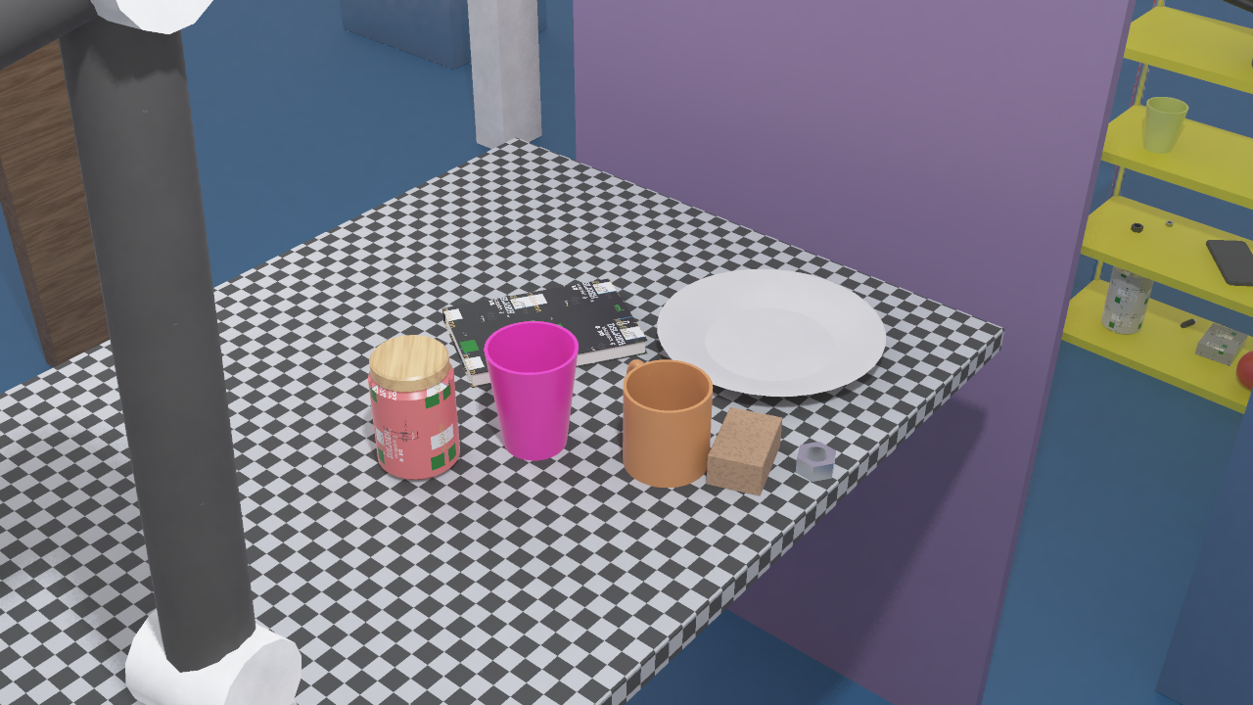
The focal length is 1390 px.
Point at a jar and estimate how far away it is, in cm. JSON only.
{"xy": [414, 406], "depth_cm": 116.8}
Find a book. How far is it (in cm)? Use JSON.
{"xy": [560, 305], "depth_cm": 142.1}
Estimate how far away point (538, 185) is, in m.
1.668
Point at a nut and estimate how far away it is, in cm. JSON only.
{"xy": [815, 461], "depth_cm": 121.6}
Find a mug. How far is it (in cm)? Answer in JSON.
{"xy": [666, 434], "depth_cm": 117.9}
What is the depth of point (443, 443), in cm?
120.4
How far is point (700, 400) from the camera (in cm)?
123.1
